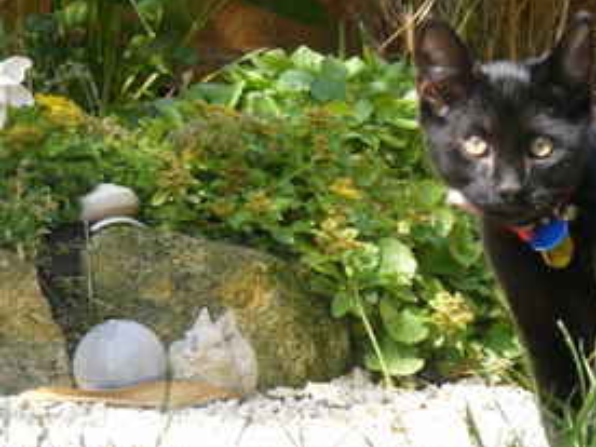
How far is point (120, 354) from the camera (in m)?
3.273
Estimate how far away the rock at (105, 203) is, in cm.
357.2
